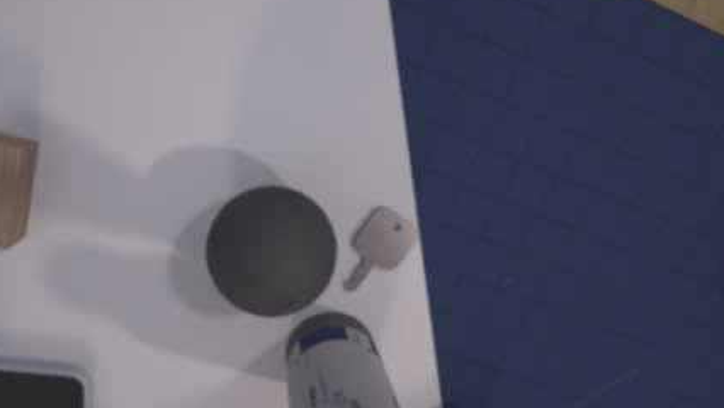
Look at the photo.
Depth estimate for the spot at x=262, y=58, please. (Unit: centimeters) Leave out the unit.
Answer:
22.3
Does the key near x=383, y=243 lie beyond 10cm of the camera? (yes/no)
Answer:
yes
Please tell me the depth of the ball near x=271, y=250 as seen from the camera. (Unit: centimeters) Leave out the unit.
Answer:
19.0
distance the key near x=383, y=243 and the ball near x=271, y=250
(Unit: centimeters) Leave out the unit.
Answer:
7.8
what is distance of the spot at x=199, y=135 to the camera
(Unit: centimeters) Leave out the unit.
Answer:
22.6
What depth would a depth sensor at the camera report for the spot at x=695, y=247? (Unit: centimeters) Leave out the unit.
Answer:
29.0
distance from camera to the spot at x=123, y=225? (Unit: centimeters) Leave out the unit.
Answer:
23.0
